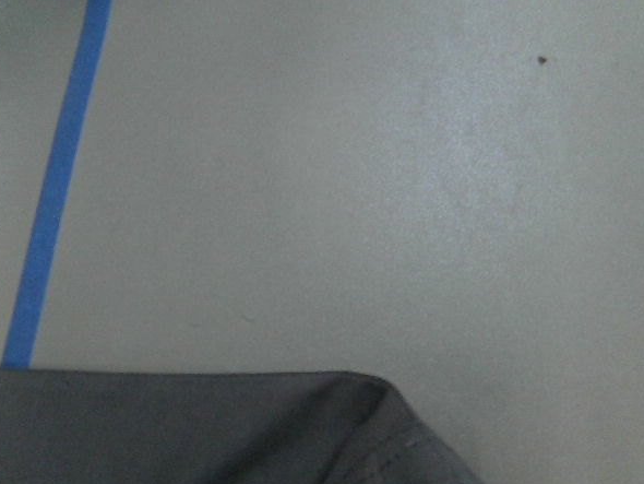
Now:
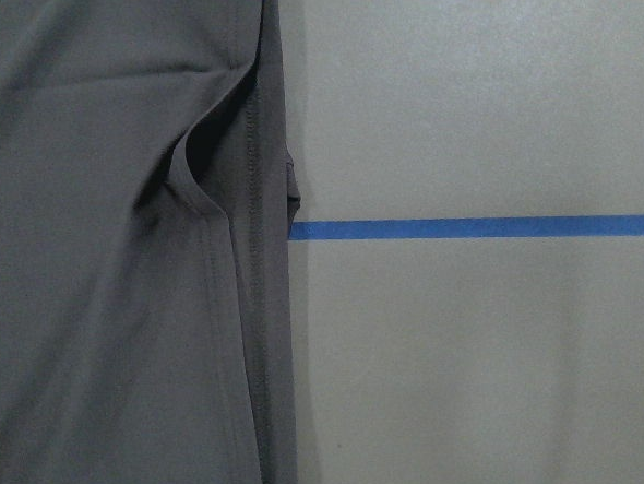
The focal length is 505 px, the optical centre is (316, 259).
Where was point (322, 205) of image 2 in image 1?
out of view
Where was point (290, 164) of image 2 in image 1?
out of view
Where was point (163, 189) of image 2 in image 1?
out of view
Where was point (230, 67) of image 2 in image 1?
out of view
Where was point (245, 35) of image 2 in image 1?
out of view
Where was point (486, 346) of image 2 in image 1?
out of view
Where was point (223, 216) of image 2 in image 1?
out of view
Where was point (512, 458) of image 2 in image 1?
out of view
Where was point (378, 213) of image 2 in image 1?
out of view
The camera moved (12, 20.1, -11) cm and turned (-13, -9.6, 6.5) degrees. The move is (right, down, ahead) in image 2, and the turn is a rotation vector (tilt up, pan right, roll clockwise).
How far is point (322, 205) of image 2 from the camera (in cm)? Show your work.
In image 1: out of view, so can't triangulate
Depth by eye ≈ 27.0 cm
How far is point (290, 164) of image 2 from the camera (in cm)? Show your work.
In image 1: out of view, so can't triangulate
Depth by eye ≈ 27.0 cm
